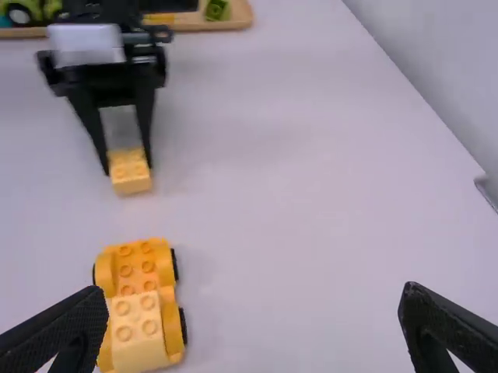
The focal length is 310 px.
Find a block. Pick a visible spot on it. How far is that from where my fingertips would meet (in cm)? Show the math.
Where the fingertips would meet: at (252, 301), depth ≈ 9.5 cm
Block: at (128, 167), depth ≈ 27.7 cm
Ahead = object depth - fingertip depth = 27.7 - 9.5 = 18.2 cm
Right of the fingertips ≈ -11.1 cm
Down from the fingertips ≈ -5.5 cm
Total distance = √(ahead² + right² + down²) = √(18.2² + (-11.1)² + (-5.5)²) = 22.0 cm
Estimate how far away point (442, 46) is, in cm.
43.4
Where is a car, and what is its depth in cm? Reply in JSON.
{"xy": [135, 273], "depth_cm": 23.3}
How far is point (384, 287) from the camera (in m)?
0.279
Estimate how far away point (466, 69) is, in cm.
40.8
